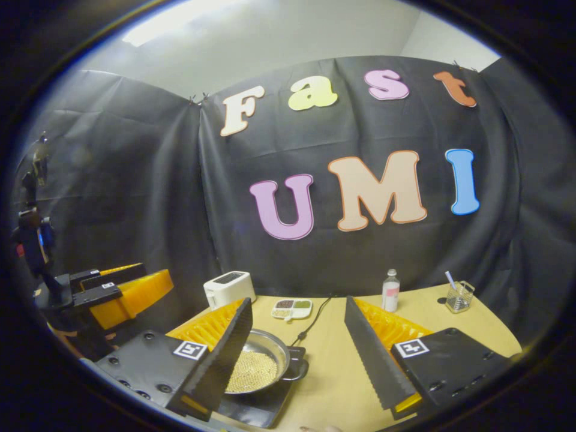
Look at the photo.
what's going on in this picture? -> a fisheye view shows a gripper with yellow and black fingers over a light wooden table with kitchen items, in front of a black curtain with colorful letters on it.
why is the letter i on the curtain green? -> it's actually blue, not green.
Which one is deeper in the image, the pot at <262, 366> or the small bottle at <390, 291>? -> small bottle
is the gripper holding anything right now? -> nothing, its jaws are open
